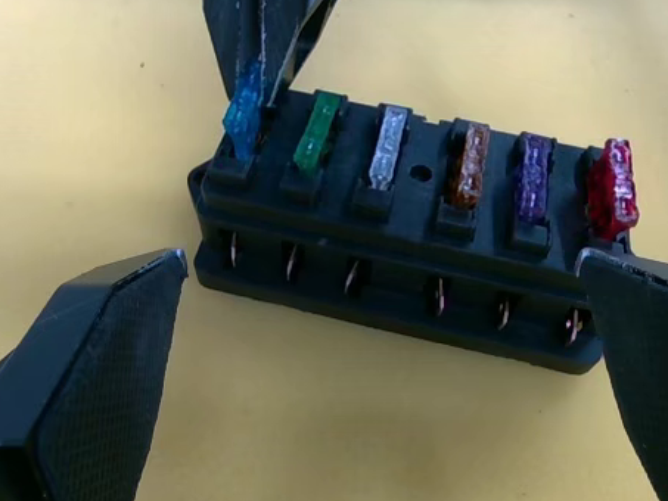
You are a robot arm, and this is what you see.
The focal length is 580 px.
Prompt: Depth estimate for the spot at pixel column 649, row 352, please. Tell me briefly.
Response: Around 8.1 cm.

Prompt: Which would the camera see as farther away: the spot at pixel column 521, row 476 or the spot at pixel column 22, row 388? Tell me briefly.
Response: Looks like the spot at pixel column 521, row 476.

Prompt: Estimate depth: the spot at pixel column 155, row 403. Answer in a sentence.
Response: I'd say 9.0 cm.

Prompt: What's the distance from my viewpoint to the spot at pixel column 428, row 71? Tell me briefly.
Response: Maybe 18.1 cm.

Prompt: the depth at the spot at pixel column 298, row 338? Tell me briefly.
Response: Approximately 13.5 cm.

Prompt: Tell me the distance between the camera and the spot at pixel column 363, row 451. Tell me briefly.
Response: 12.2 cm from the camera.

